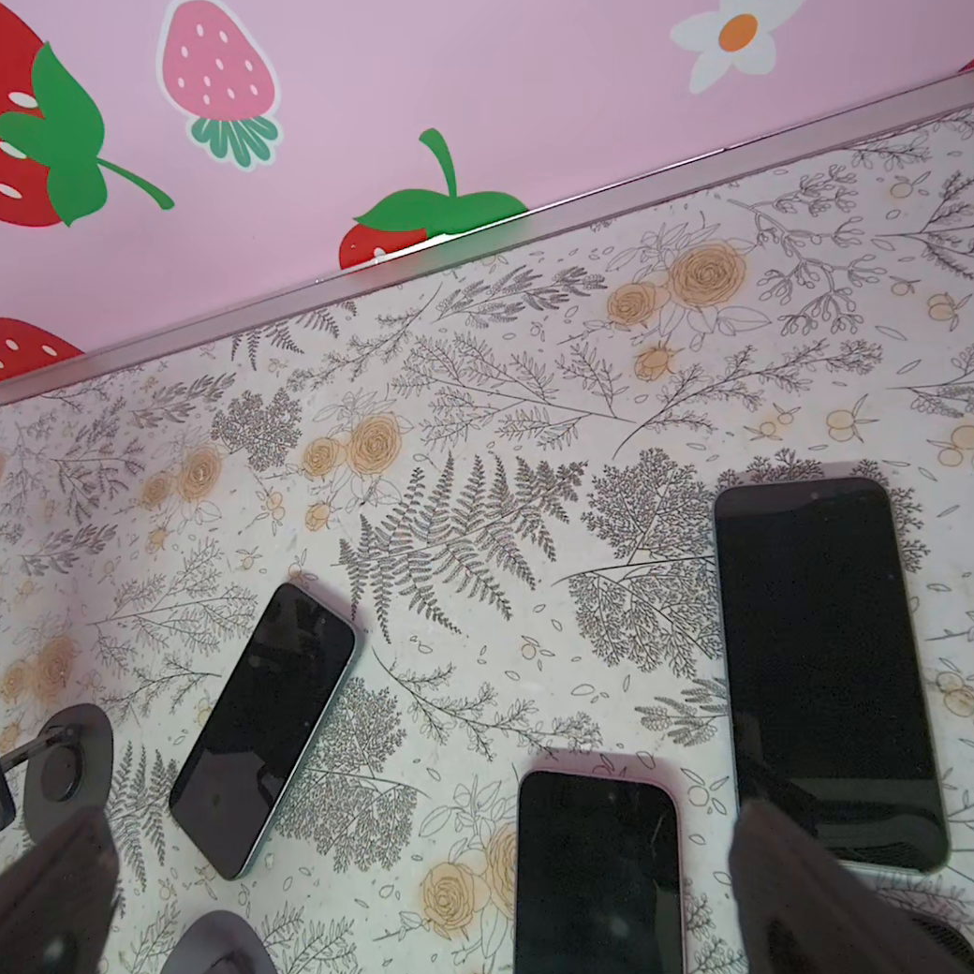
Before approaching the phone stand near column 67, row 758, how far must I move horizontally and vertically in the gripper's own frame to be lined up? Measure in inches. 9.6 inches to the left, then 10.2 inches down.
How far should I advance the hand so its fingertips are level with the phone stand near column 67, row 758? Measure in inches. Roughly 9.6 inches.
